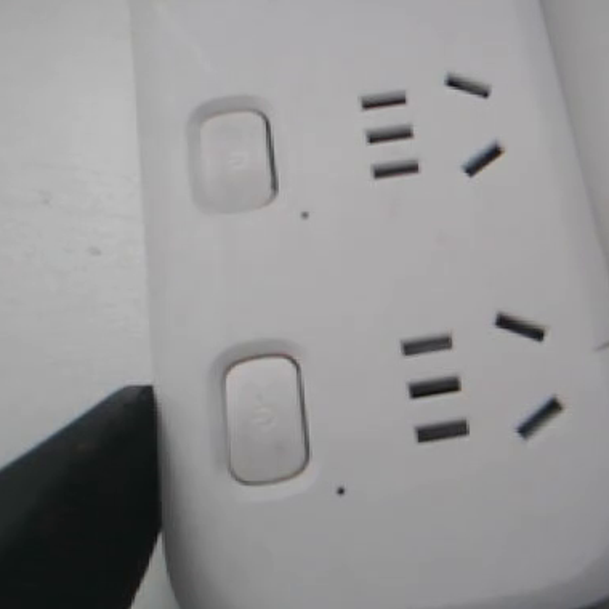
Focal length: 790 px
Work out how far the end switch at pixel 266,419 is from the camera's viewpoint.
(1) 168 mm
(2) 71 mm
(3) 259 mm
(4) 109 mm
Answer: 4
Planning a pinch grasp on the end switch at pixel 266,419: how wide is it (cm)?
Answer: 1.1 cm.
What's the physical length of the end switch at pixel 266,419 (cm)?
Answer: 1.7 cm.
